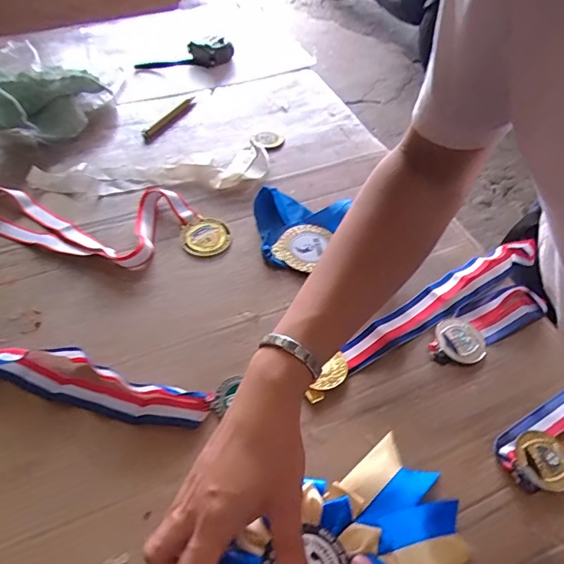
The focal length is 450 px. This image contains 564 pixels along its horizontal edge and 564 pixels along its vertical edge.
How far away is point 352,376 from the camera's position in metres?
0.428

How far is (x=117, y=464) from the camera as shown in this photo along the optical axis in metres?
0.369

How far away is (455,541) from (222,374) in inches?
9.07

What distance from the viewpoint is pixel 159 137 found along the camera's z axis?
2.152ft

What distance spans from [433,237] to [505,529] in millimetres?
236

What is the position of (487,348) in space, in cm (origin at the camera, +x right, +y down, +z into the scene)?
(20.4, 6.6, 45.0)

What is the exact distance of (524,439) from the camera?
1.279ft

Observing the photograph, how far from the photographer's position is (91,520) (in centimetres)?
34.5

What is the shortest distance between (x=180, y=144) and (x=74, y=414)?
403 mm

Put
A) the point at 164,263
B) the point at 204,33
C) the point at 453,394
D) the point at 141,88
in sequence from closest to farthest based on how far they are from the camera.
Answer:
the point at 453,394
the point at 164,263
the point at 141,88
the point at 204,33

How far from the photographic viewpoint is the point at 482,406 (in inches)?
16.38

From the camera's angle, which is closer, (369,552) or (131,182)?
(369,552)

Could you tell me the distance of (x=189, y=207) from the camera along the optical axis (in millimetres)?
555

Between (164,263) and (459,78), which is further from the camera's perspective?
(164,263)

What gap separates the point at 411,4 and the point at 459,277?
2.136 meters

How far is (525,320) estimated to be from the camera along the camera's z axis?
18.39 inches

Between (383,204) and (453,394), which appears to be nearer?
(383,204)

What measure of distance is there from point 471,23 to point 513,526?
36.4cm

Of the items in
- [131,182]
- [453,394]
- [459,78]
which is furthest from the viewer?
[131,182]

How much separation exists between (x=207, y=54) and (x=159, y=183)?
1.063 ft

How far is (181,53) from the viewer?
1804 mm

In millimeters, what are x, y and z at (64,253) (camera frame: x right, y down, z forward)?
(-243, -31, 506)

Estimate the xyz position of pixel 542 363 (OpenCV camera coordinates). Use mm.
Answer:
(262, 82, 455)
